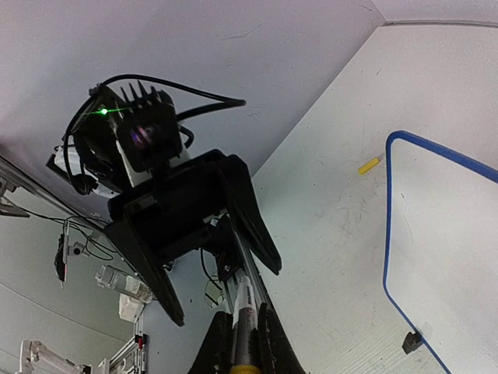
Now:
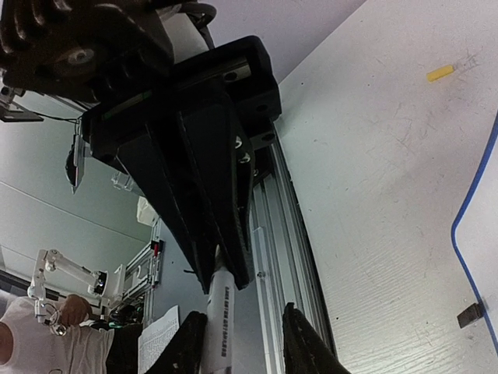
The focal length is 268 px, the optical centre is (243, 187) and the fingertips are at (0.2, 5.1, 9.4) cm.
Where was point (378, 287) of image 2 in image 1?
[338, 341]
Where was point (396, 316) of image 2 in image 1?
[356, 360]
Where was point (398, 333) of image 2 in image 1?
[360, 372]
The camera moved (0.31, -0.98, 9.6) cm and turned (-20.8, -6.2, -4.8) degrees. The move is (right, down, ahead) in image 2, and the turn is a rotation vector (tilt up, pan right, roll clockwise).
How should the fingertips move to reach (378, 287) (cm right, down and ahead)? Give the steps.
Same point in image 1: (338, 341)
Lens distortion: too large to triangulate
Depth by eye ≈ 26.1 cm
Right of the camera ≈ 15.2 cm
Down from the camera ≈ 11.2 cm
Offset = (right, down, depth) - fingertips = (15.2, 11.2, 26.1) - (0.2, 5.1, 9.4) = (15.0, 6.1, 16.7) cm
Between the fingers? no
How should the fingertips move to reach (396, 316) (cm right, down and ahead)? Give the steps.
Same point in image 1: (356, 360)
Lens distortion: too large to triangulate
Depth by eye ≈ 22.9 cm
Right of the camera ≈ 16.2 cm
Down from the camera ≈ 13.6 cm
Offset = (right, down, depth) - fingertips = (16.2, 13.6, 22.9) - (0.2, 5.1, 9.4) = (16.0, 8.5, 13.5) cm
Between the fingers? no
